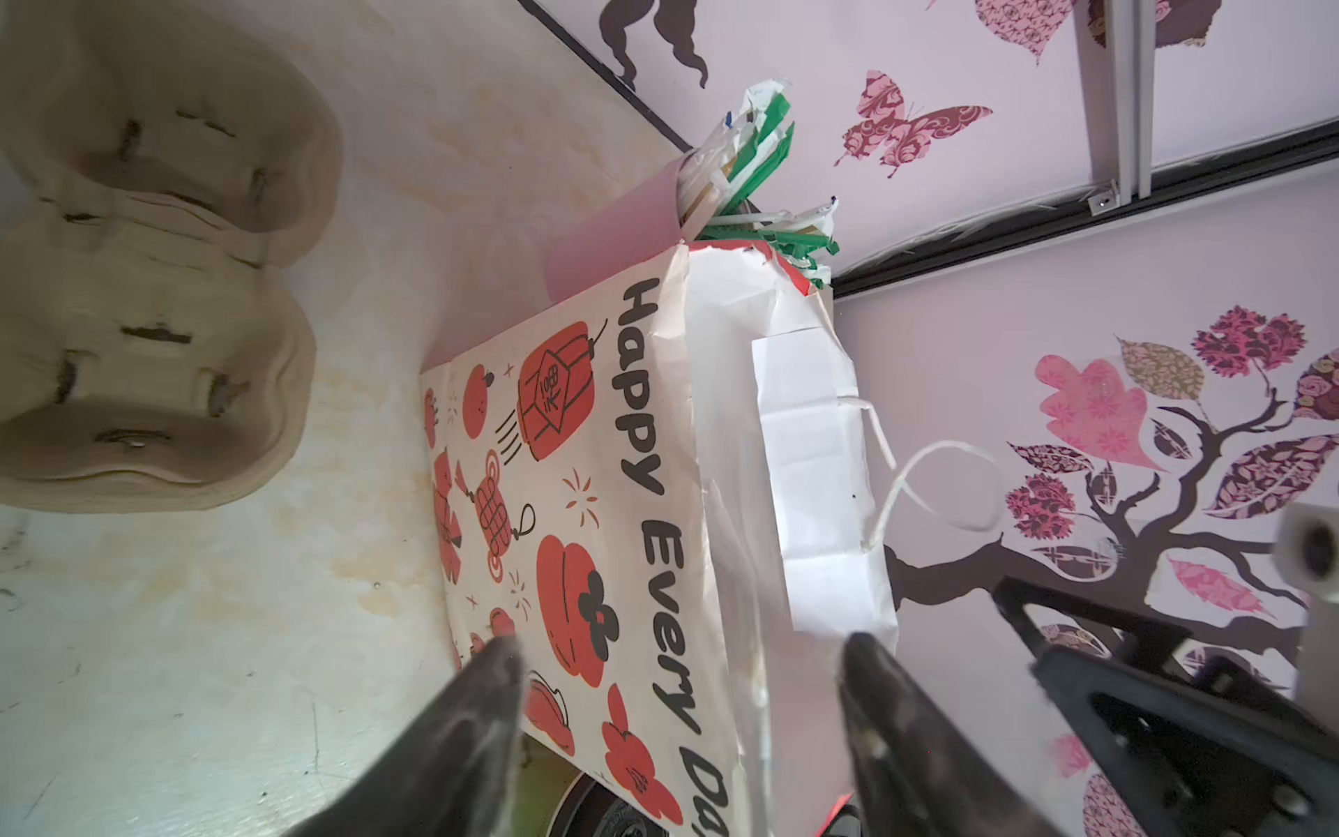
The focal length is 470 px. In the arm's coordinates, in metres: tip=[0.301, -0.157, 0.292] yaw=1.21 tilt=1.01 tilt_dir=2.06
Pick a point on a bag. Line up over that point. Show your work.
Bag: pixel (597, 420)
Going straight down, the gripper lands at: (332, 569)
Offset right in the picture ≈ 0.027 m
Offset up in the picture ≈ 0.059 m
Picture right, in the arm's axes = (cos(yaw), sin(yaw)) = (cos(1.21), sin(1.21)) = (0.353, 0.936)
Picture up, in the arm's axes = (-sin(yaw), cos(yaw)) = (-0.936, 0.353)
Move = offset right × picture right + offset up × picture up = 0.027 × (0.353, 0.936) + 0.059 × (-0.936, 0.353) = (-0.046, 0.046) m
Goal = tip + move = (0.301, -0.157) + (-0.046, 0.046) = (0.255, -0.111) m
Length of the move = √((-0.046)² + 0.046²) = 0.065 m
Lined up before the move (within 0.02 m)? 0.065 ≥ 0.02, so no
